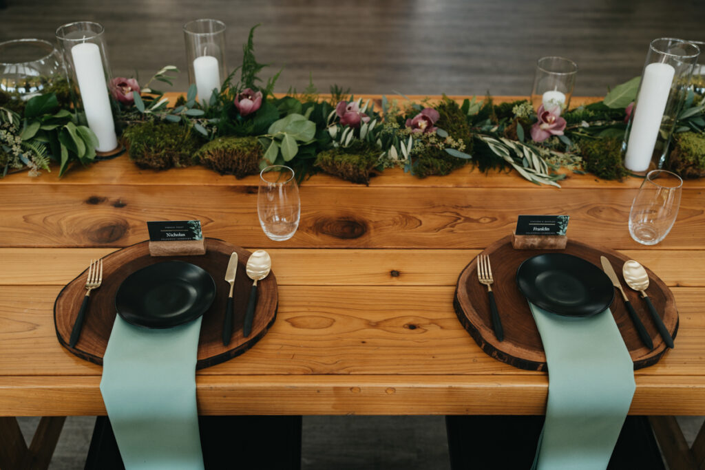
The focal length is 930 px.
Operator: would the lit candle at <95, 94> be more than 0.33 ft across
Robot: no
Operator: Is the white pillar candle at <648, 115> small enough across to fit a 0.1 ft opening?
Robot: no
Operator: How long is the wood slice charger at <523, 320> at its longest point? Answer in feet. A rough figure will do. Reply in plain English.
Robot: The maximum extent of the wood slice charger at <523, 320> is roughly 1 ft.
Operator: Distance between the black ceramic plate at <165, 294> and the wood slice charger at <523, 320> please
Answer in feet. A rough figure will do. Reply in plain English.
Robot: The Euclidean distance from the black ceramic plate at <165, 294> to the wood slice charger at <523, 320> measures 2 ft.
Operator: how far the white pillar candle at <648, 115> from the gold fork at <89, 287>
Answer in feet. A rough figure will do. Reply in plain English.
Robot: The distance of the white pillar candle at <648, 115> from the gold fork at <89, 287> is about 4 ft.
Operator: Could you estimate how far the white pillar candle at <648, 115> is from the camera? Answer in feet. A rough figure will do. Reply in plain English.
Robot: The distance from the camera to the white pillar candle at <648, 115> comes out to 6 ft.
